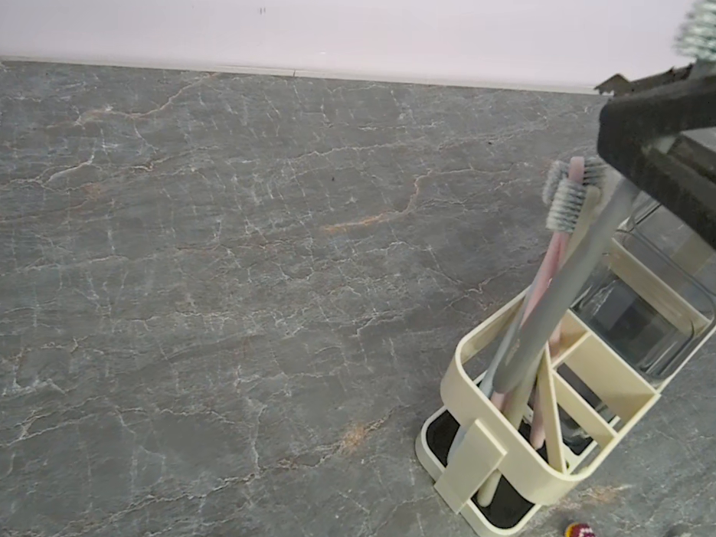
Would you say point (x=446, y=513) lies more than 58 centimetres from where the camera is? no
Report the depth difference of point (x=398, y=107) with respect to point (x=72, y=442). ~21.5 centimetres
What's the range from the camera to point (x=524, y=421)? ~25.6 centimetres
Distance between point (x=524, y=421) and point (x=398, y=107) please ~35.6 centimetres
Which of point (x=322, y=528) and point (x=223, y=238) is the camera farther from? point (x=223, y=238)
